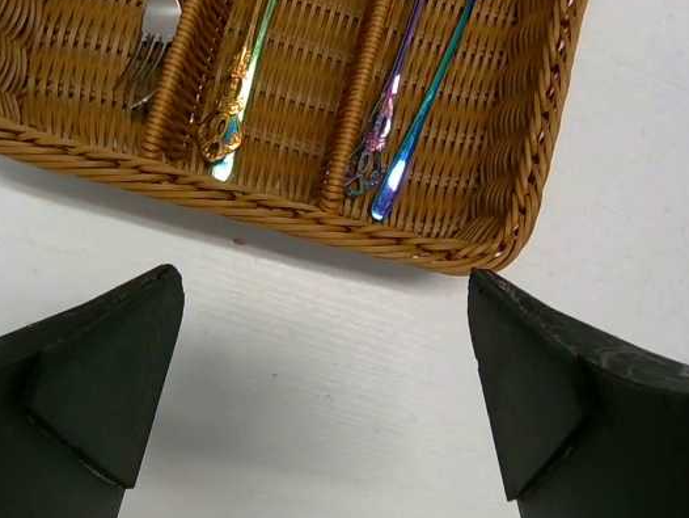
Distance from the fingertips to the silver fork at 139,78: 19.7 cm.
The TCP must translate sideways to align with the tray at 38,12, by 15.8 cm left.
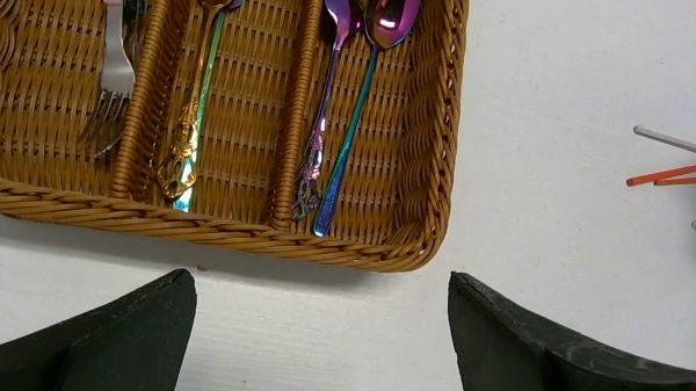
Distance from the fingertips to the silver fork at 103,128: 21.4 cm.
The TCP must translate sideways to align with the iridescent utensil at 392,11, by 4.5 cm right.
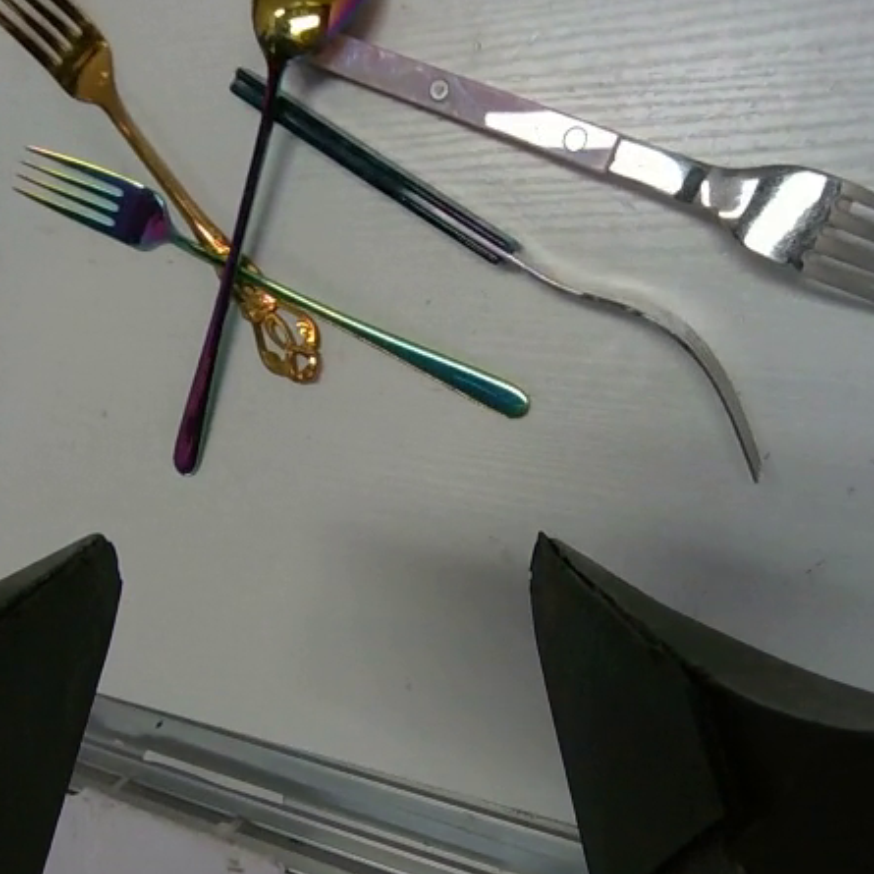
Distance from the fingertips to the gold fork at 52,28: 26.1 cm.
